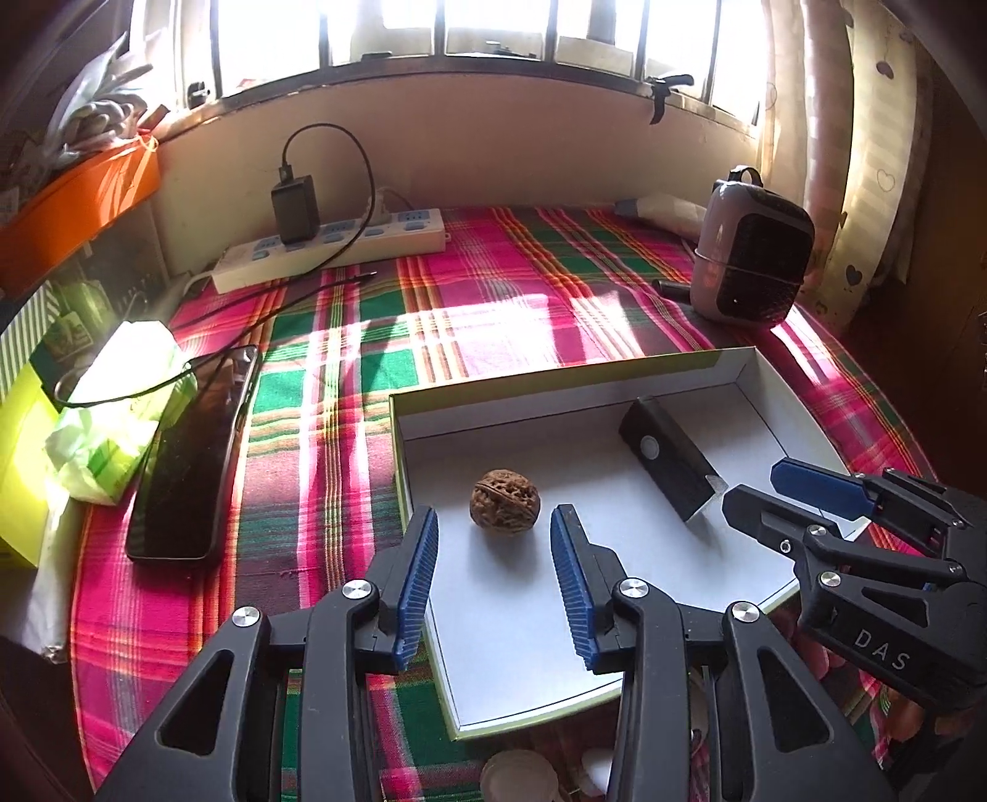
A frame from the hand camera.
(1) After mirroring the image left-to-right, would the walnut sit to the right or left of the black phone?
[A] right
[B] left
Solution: B
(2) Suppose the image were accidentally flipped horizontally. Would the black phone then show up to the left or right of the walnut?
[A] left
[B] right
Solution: B
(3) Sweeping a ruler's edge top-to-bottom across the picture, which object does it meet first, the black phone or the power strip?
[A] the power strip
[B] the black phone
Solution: A
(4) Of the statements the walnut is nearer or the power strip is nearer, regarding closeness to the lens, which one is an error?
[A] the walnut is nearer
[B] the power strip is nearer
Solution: B
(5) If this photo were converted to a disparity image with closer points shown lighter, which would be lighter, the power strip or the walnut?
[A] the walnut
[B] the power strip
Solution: A
